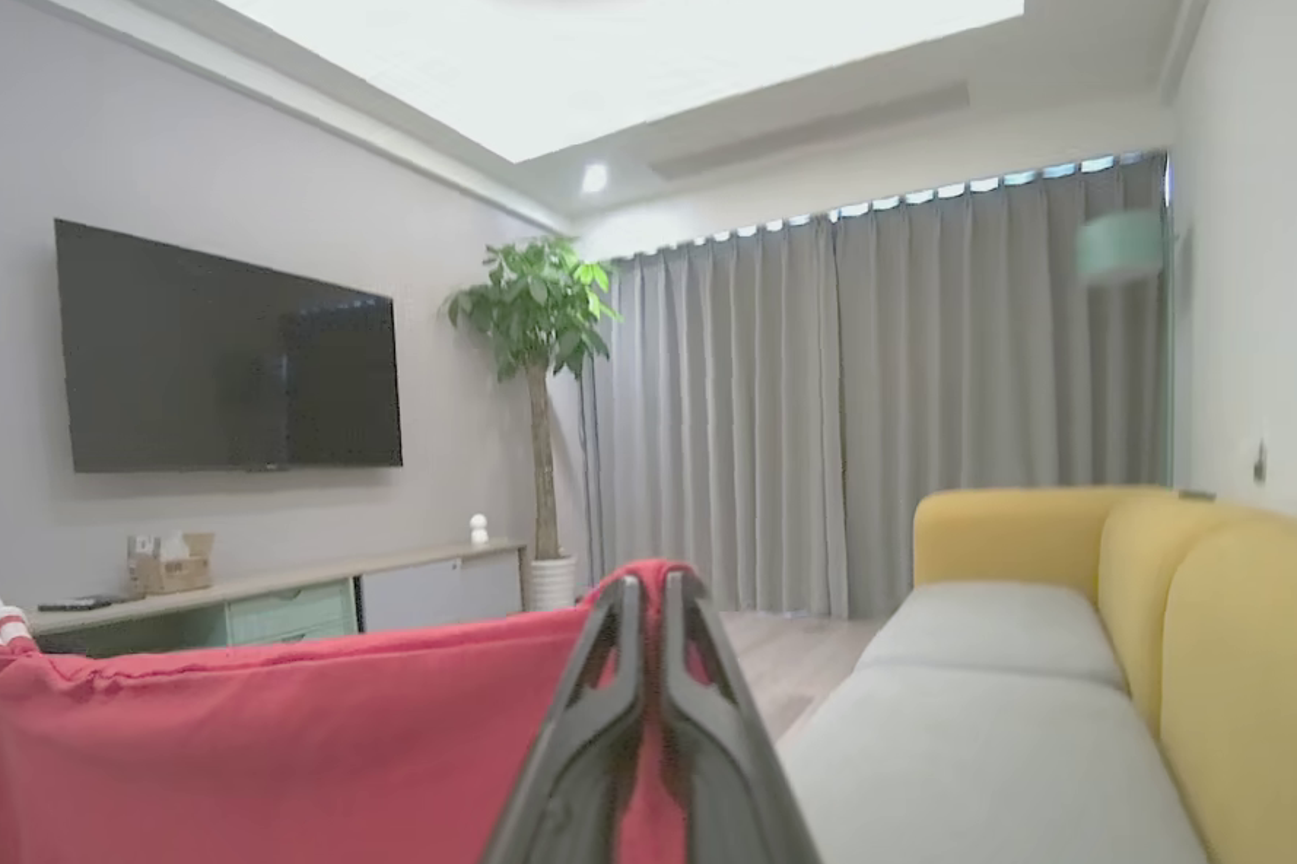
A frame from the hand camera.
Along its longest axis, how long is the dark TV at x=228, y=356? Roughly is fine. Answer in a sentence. It's about 1.2 m long.
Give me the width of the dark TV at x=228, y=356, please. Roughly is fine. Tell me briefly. 0.7 m or so.
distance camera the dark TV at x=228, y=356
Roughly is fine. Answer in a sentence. Its depth is about 2.4 m.
